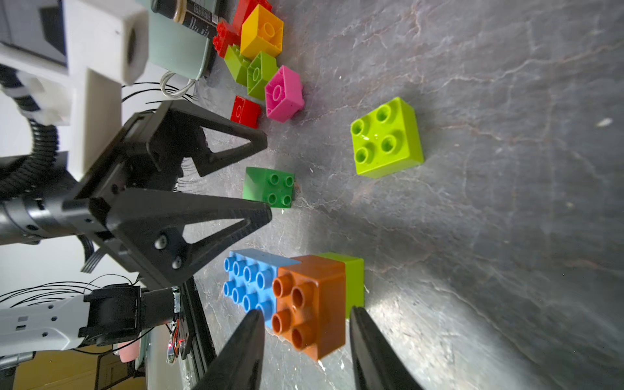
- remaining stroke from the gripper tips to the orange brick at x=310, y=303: 0.7 centimeters.
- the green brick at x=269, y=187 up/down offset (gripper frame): 0.7 centimeters up.
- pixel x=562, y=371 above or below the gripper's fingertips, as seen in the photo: Below.
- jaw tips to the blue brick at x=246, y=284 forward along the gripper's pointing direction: 3.8 centimeters.
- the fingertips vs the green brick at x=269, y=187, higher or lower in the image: Lower.
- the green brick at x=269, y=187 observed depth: 19.3 centimeters.
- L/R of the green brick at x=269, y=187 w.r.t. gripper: Left.
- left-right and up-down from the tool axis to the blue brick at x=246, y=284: 3.8 centimeters to the left, 2.2 centimeters down.
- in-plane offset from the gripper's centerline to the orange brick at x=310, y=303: 0.2 centimeters to the right, 0.0 centimeters up.
